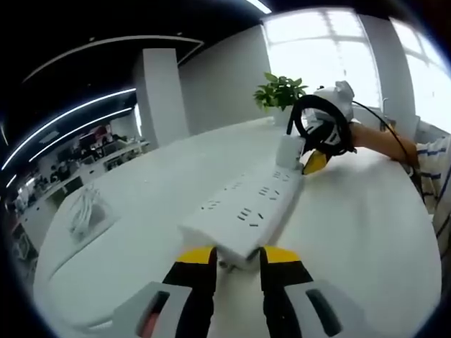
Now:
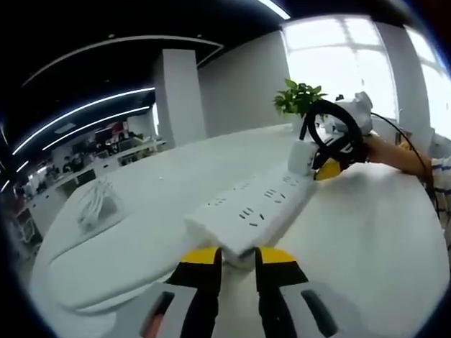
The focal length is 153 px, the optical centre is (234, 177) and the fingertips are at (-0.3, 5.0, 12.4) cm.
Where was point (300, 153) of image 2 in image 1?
[288, 148]
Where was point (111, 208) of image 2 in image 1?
[100, 215]
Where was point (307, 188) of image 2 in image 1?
[298, 183]
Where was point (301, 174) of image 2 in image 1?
[290, 168]
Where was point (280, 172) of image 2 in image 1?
[269, 168]
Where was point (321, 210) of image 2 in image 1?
[313, 204]
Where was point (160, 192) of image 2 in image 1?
[146, 194]
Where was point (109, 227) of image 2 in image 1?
[100, 234]
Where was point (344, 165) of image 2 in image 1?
[329, 156]
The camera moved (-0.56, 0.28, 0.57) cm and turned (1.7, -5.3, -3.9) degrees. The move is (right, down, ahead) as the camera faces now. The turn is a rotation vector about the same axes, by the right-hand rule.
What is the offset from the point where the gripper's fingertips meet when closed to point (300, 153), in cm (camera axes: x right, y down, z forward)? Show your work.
Match in image 1: (288, 148)
Lens distortion: small
Corrected for the turn = (288, 148) rotated by (-1.7, 5.3, 3.9) degrees = (306, 156)
Shift in x = 306 - 300 = 6 px, too small to triangulate
Estimated depth ≈ 22.9 cm
Right of the camera ≈ 10.7 cm
Down from the camera ≈ -3.9 cm
From the fingertips = (right, down, depth) - fingertips = (10.7, -3.9, 22.9) - (-0.3, 5.0, 12.4) = (11.0, -8.9, 10.5) cm
Is that point where the fingertips would close? no
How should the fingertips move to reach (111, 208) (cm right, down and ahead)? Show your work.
Match in image 1: (100, 215)
Lens distortion: too large to triangulate
Estimated depth ≈ 22.6 cm
Right of the camera ≈ -24.5 cm
Down from the camera ≈ 6.2 cm
From the fingertips = (right, down, depth) - fingertips = (-24.5, 6.2, 22.6) - (-0.3, 5.0, 12.4) = (-24.2, 1.2, 10.2) cm
Is that point where the fingertips would close? no
